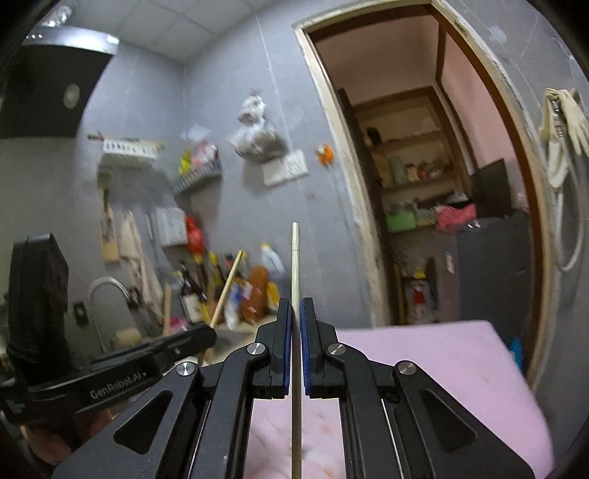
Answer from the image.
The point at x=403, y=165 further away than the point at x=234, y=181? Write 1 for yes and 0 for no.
1
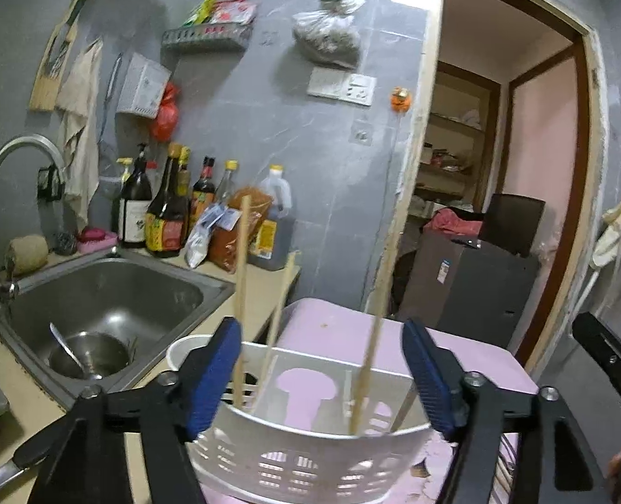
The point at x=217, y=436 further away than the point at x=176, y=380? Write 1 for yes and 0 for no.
1
